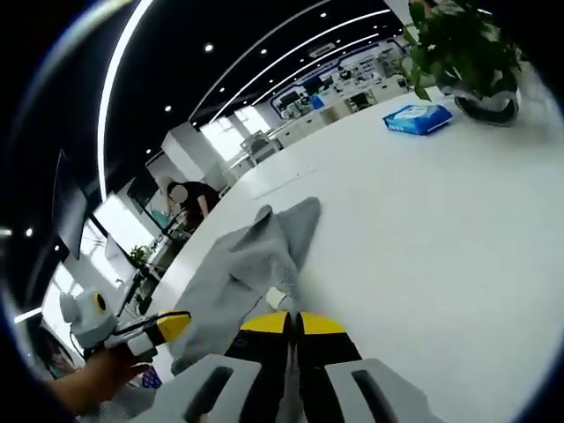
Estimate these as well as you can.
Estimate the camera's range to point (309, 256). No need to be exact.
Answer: 242 mm
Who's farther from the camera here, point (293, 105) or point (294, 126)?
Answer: point (293, 105)
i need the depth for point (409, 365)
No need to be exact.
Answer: 83 mm
